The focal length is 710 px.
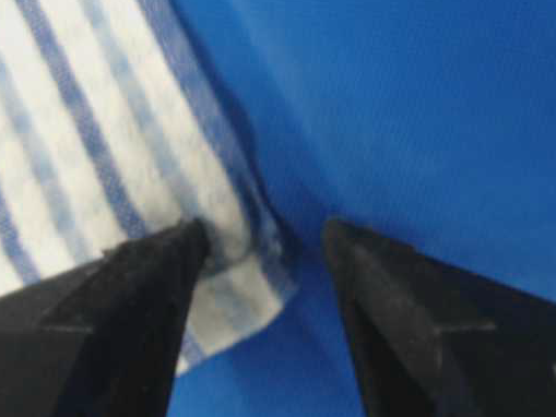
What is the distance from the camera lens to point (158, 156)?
0.156 m

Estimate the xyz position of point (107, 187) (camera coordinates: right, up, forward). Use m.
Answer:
(-0.037, 0.005, 0.154)

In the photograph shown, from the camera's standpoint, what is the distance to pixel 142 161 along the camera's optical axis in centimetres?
15.5

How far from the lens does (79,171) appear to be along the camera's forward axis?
0.154 meters

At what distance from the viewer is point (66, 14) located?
0.155 m

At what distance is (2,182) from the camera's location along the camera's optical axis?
153mm

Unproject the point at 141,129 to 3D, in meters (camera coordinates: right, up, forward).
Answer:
(-0.030, 0.017, 0.155)

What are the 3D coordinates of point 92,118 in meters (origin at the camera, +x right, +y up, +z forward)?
(-0.040, 0.020, 0.154)

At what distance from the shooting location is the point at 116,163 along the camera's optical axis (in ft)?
0.505

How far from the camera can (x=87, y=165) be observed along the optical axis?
0.505 ft

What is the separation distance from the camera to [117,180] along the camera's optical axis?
0.154 meters

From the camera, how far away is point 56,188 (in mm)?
154
